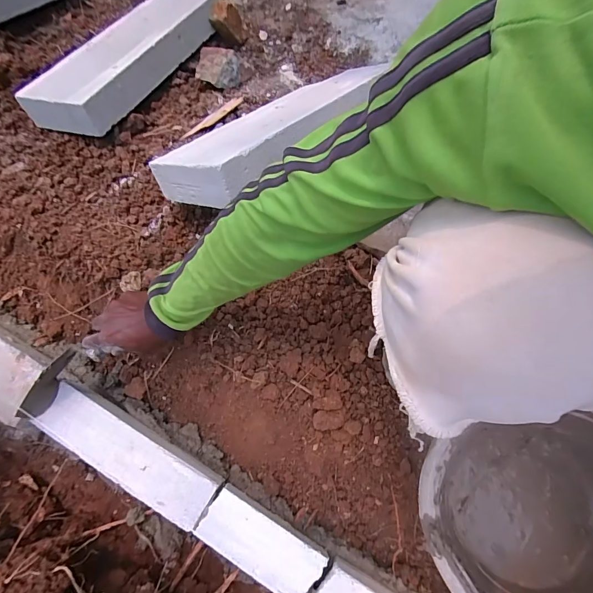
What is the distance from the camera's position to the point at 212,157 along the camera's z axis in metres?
0.549

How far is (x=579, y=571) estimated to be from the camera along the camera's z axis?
16.27 inches

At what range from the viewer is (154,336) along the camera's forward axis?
50.6cm

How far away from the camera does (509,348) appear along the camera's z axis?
6.16 inches

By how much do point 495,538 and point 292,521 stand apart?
0.983 feet

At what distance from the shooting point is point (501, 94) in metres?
0.143

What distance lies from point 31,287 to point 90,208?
206 mm

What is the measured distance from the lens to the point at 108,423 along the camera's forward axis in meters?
0.570

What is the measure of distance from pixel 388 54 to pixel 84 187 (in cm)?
86.2

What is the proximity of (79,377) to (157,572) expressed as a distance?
37.2cm

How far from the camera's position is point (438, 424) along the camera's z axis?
0.684ft

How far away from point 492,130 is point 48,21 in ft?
5.206

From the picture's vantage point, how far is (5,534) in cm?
48.9

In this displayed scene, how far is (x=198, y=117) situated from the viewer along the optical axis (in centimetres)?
87.7

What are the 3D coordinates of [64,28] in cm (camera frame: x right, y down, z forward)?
(-75.3, -87.0, 114.7)

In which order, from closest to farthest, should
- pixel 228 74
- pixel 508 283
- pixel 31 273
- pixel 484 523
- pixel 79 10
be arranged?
1. pixel 508 283
2. pixel 484 523
3. pixel 31 273
4. pixel 228 74
5. pixel 79 10

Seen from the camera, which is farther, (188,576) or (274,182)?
(188,576)

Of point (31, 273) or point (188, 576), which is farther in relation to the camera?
point (31, 273)

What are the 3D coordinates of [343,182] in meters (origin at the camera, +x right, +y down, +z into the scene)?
(0.035, -0.084, 0.260)

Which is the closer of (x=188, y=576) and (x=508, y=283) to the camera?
(x=508, y=283)

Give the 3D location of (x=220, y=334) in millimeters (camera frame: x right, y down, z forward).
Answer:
(-131, 67, 597)

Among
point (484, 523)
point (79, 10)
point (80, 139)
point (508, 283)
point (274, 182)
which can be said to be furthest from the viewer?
point (79, 10)

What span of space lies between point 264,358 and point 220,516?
245 mm
